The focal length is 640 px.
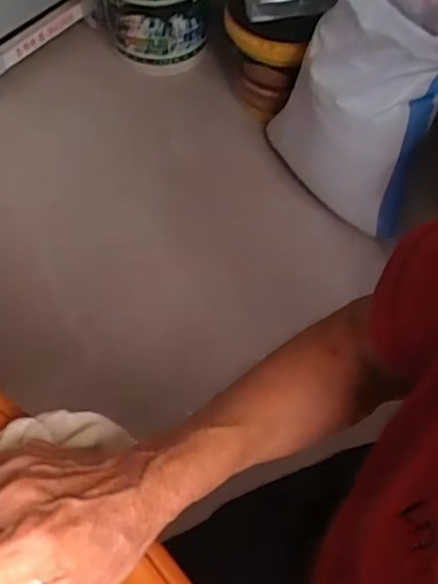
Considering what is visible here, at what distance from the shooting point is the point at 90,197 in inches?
60.88

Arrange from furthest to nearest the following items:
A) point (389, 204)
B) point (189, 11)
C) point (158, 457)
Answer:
point (189, 11), point (389, 204), point (158, 457)

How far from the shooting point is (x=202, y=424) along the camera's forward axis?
377 millimetres

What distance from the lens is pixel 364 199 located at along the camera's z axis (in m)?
1.309

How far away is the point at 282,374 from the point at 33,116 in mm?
1294

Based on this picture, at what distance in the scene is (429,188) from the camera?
1.231m

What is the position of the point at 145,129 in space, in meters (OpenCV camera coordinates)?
(-0.178, -0.394, 1.532)

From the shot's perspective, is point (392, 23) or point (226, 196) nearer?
point (392, 23)

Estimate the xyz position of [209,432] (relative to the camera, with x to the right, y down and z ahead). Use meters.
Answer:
(-0.005, 0.079, 0.363)

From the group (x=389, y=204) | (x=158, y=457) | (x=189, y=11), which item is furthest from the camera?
(x=189, y=11)

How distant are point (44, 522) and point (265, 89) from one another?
123.4 centimetres

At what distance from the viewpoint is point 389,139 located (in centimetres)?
118.8

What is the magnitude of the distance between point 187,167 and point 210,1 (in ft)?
1.259

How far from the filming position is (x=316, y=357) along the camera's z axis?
416 millimetres

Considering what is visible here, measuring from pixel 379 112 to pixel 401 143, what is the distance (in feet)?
0.367

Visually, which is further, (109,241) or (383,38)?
(109,241)

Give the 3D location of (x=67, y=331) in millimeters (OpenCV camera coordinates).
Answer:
(-363, 93, 1539)

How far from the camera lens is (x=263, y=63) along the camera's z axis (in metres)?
1.337

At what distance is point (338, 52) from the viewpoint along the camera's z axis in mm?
1096

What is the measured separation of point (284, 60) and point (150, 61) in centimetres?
39.7

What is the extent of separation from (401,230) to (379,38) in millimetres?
392

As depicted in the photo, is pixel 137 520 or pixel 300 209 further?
pixel 300 209

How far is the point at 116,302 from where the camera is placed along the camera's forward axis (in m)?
1.580
